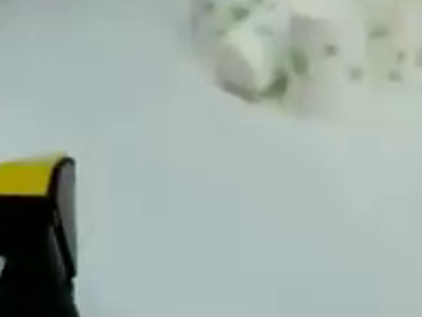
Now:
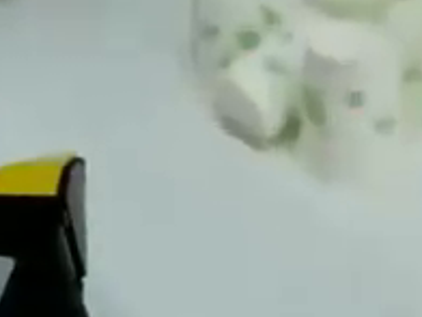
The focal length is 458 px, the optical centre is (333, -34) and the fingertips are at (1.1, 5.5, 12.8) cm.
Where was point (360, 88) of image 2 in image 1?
[334, 42]
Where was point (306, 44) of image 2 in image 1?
[290, 12]
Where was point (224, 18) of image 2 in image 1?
out of view
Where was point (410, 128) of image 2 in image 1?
[377, 78]
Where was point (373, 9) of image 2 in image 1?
out of view
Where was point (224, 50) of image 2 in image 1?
[220, 22]
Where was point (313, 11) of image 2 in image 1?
out of view
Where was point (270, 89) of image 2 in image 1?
[262, 49]
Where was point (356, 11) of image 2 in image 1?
out of view
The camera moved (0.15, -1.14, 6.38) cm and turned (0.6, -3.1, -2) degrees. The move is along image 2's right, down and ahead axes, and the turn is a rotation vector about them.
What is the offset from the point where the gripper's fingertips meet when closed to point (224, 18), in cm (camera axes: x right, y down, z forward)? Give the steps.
In image 1: out of view, so can't triangulate
Depth by eye ≈ 32.6 cm
Right of the camera ≈ -7.9 cm
Down from the camera ≈ 3.8 cm
Offset = (right, down, depth) - fingertips = (-7.9, 3.8, 32.6) - (1.1, 5.5, 12.8) = (-9.0, -1.7, 19.8) cm
Between the fingers? no
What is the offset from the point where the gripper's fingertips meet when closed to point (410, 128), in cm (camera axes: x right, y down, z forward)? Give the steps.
In image 1: (377, 78)
Lens distortion: too large to triangulate
Depth by eye ≈ 29.0 cm
Right of the camera ≈ 5.1 cm
Down from the camera ≈ 10.9 cm
Offset = (right, down, depth) - fingertips = (5.1, 10.9, 29.0) - (1.1, 5.5, 12.8) = (4.0, 5.4, 16.2) cm
Between the fingers? no
